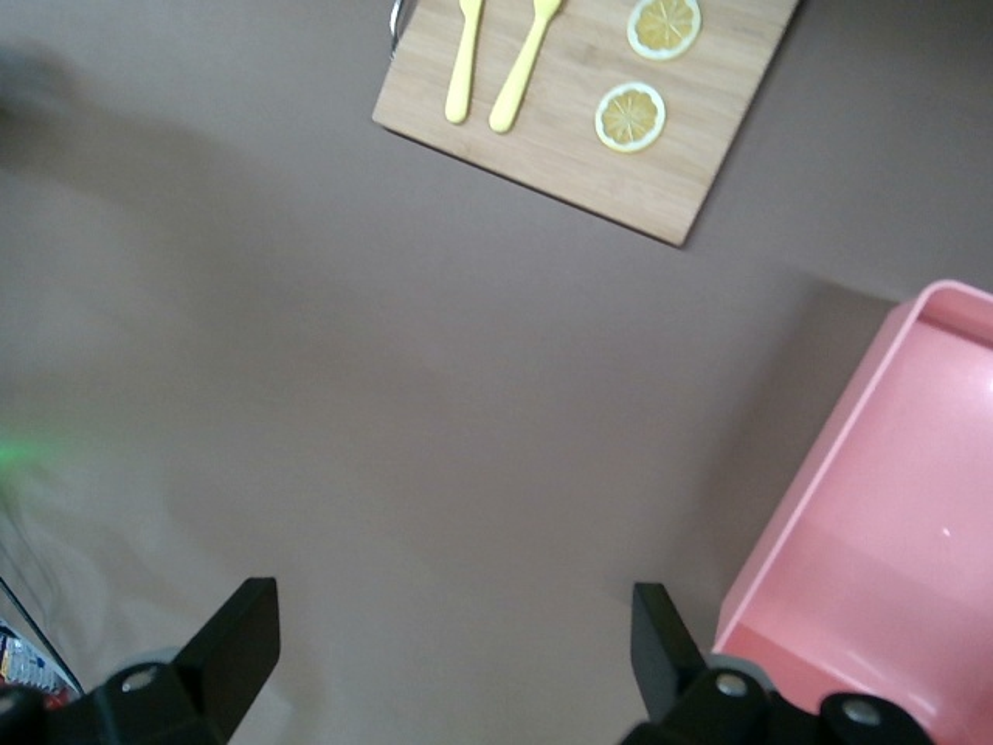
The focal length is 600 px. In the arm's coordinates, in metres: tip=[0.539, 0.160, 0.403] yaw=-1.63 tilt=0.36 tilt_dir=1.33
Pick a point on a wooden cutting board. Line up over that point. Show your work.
Wooden cutting board: pixel (653, 190)
Where the gripper would land: (640, 417)
Gap right in the picture ≈ 0.014 m
Gap up in the picture ≈ 0.198 m
Picture right, in the arm's axes = (cos(yaw), sin(yaw)) = (cos(-1.63), sin(-1.63)) = (-0.059, -0.998)
Picture up, in the arm's axes = (-sin(yaw), cos(yaw)) = (0.998, -0.059)
Move = gap right * picture right + gap up * picture up = 0.014 * (-0.059, -0.998) + 0.198 * (0.998, -0.059) = (0.197, -0.026) m
Target = tip + move = (0.539, 0.160) + (0.197, -0.026) = (0.736, 0.134) m
Length of the move = sqrt(0.197^2 + (-0.026)^2) = 0.199 m
Already lined up (within 0.02 m)? 0.199 >= 0.02, so no
